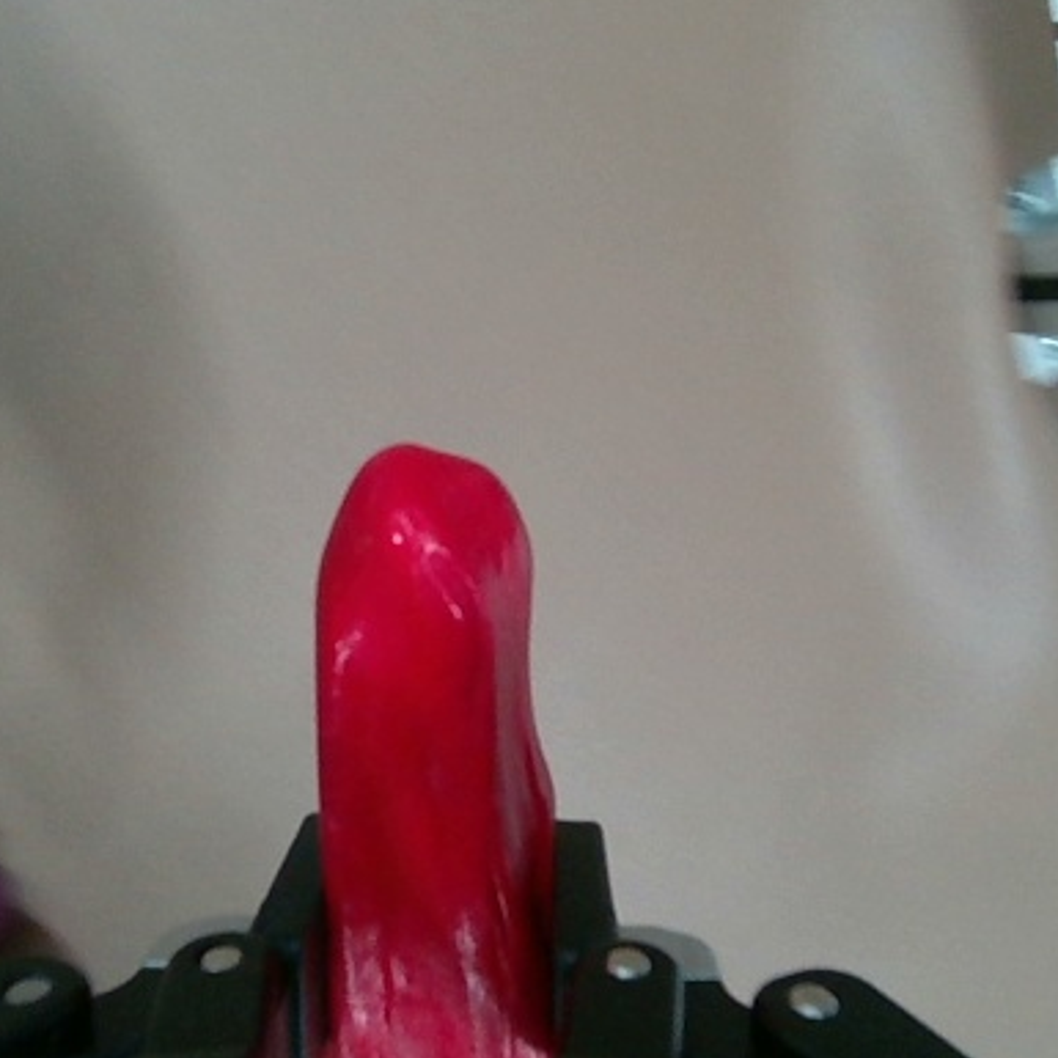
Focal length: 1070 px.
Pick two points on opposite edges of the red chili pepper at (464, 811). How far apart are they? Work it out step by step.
Actual span ~ 3.0 cm
Edge pixels: (323, 804), (554, 817)
Span in the image = sqrt((554 - 323)**2 + (817 - 804)**2) = 231 px
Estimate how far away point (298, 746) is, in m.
0.34
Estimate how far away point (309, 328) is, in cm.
32.1
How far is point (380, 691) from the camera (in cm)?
12.3
